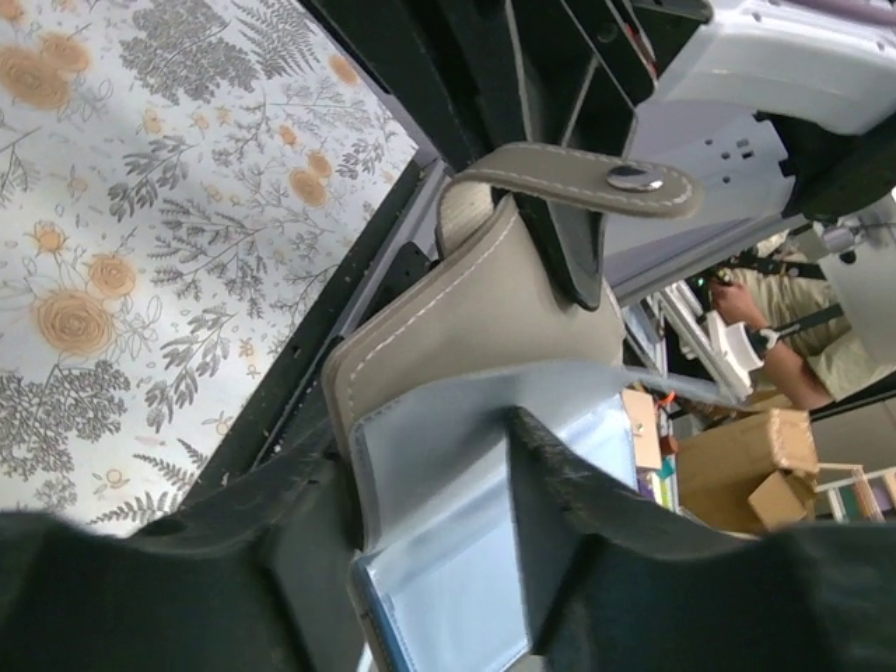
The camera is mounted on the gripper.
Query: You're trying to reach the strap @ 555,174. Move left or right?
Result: right
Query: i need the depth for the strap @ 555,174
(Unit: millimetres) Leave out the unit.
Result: 110
